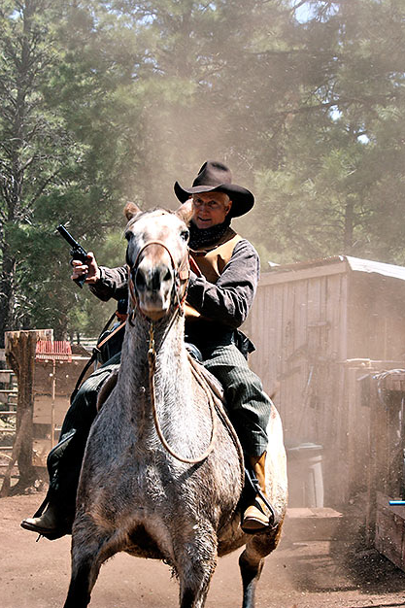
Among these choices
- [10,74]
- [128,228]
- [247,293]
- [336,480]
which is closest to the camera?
[128,228]

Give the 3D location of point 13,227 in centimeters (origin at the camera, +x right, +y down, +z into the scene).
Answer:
(-475, -191, 3985)

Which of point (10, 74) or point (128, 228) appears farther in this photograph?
point (10, 74)

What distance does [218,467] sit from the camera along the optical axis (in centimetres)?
787

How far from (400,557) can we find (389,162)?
2090cm

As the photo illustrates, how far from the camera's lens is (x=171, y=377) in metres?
7.38

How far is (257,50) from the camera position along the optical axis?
4028 cm

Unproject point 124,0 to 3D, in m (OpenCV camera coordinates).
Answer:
(-2.12, -8.27, 43.28)

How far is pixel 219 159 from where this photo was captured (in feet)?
125

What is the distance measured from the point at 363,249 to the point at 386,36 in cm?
966

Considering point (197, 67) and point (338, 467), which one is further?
point (197, 67)

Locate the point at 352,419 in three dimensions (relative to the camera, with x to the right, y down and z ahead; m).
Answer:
(1.99, 1.53, 21.09)

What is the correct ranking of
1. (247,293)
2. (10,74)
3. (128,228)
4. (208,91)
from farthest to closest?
(10,74)
(208,91)
(247,293)
(128,228)

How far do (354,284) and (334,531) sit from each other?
6.54 meters

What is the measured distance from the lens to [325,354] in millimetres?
25174

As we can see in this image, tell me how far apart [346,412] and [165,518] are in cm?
1491

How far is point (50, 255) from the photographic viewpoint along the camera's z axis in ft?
129

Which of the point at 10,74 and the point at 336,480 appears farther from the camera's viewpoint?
the point at 10,74

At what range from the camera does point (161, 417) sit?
7.30 meters

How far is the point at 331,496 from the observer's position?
73.5 feet

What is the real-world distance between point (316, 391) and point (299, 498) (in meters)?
4.58

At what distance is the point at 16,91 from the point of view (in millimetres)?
47861

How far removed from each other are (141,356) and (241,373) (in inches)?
80.4
